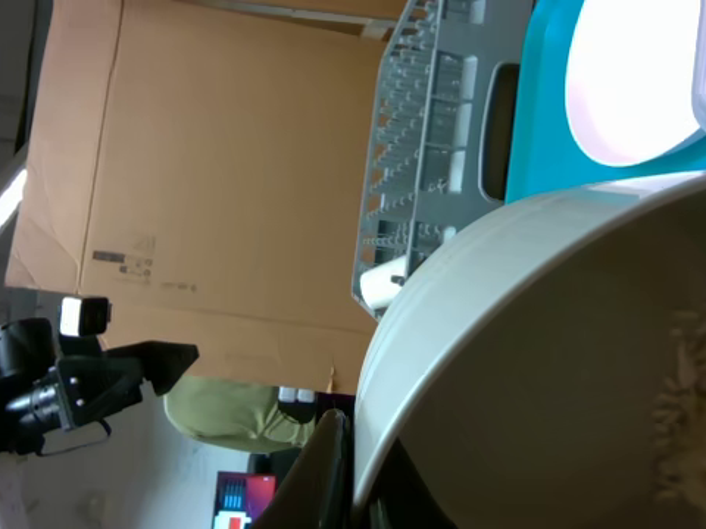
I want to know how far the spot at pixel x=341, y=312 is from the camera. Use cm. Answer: About 108.4cm.
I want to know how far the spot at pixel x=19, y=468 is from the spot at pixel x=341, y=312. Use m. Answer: roughly 0.671m
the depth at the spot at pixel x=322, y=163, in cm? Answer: Looks like 106.5cm.
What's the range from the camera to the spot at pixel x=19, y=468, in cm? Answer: About 51.7cm from the camera.
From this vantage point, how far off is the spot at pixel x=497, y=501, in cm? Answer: Around 12.7cm.
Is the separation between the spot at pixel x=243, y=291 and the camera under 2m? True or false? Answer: true
